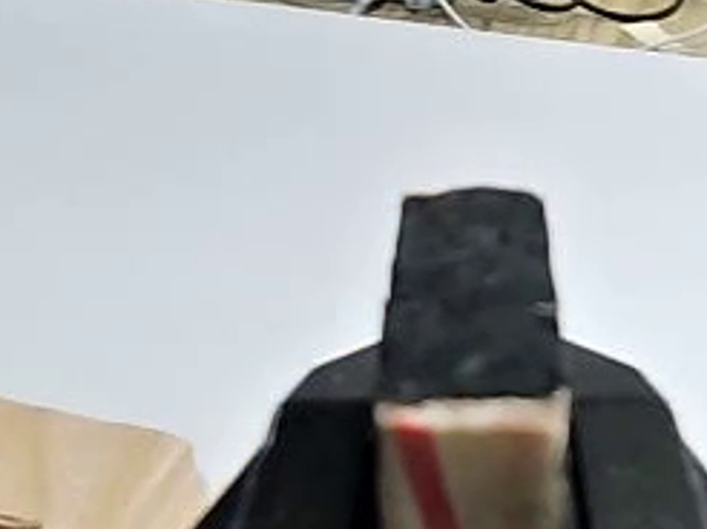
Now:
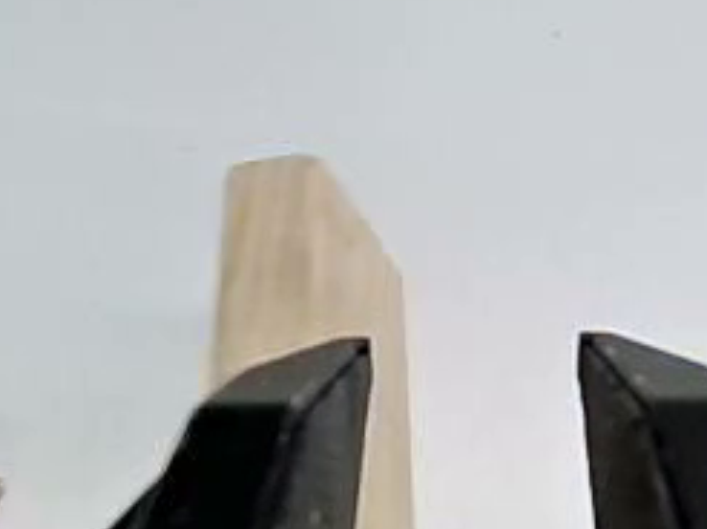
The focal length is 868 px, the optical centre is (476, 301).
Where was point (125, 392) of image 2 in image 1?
hidden
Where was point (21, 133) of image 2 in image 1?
hidden
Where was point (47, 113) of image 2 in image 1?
hidden
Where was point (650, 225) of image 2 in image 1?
out of view
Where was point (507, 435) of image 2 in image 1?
out of view
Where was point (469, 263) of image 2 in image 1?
out of view
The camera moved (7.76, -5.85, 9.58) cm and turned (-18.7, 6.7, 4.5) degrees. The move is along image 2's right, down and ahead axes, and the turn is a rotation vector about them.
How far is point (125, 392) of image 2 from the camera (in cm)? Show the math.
Same point in image 1: hidden, so can't triangulate
Estimated depth ~ 15.5 cm
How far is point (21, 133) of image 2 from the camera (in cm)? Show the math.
Same point in image 1: hidden, so can't triangulate
Estimated depth ~ 18.4 cm
